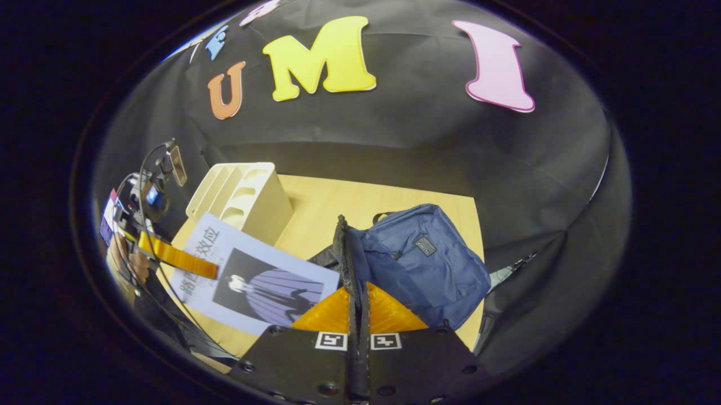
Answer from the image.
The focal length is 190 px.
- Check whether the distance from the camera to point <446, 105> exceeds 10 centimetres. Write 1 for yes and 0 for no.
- 1
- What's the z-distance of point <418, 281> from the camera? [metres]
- 0.360 metres
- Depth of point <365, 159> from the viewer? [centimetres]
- 53.8 centimetres
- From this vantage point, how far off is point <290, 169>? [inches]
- 27.5 inches
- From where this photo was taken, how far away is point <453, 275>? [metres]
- 0.349 metres
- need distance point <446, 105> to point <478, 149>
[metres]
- 0.147 metres
